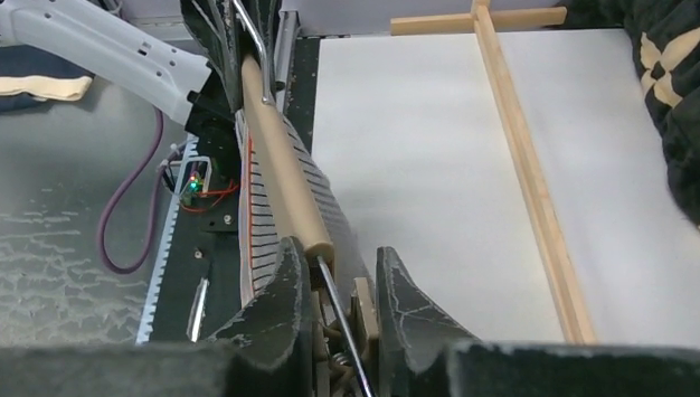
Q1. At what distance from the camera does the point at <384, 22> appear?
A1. 80.1 centimetres

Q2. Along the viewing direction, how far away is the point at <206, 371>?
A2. 3.6 centimetres

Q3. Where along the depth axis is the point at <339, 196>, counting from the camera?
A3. 60.2 centimetres

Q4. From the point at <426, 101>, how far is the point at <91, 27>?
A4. 41.4 centimetres

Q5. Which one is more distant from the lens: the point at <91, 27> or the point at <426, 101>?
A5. the point at <426, 101>

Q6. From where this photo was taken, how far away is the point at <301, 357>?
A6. 6.7 centimetres

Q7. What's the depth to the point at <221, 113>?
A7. 49.6 centimetres

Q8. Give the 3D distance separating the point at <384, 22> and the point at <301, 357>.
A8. 80.1 centimetres

